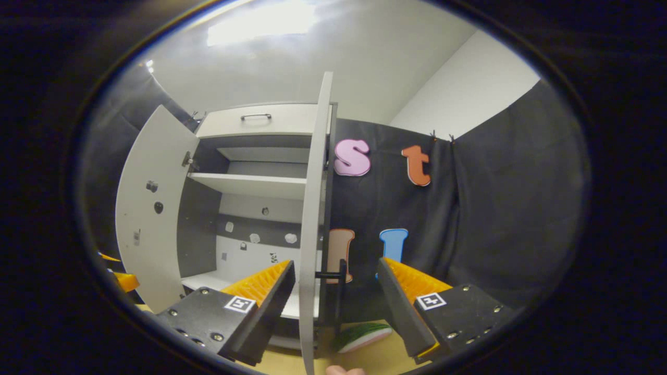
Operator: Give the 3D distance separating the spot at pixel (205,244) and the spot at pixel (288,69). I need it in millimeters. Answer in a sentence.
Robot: The Euclidean distance from the spot at pixel (205,244) to the spot at pixel (288,69) measures 1862 mm.
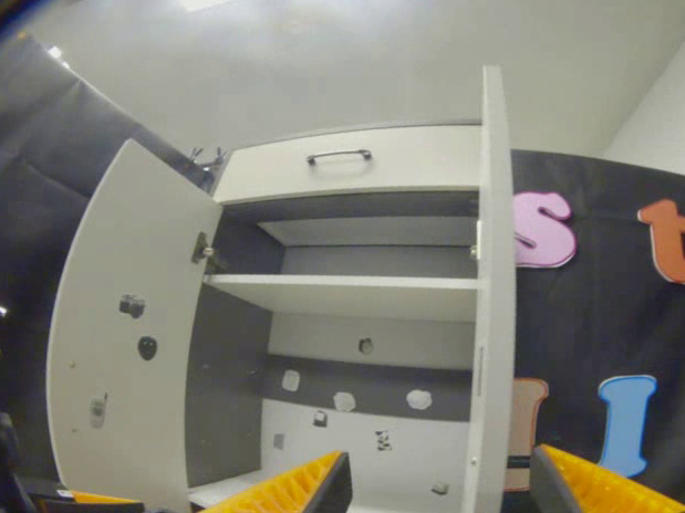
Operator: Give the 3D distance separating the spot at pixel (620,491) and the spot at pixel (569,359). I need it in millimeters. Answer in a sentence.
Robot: The Euclidean distance from the spot at pixel (620,491) to the spot at pixel (569,359) measures 675 mm.
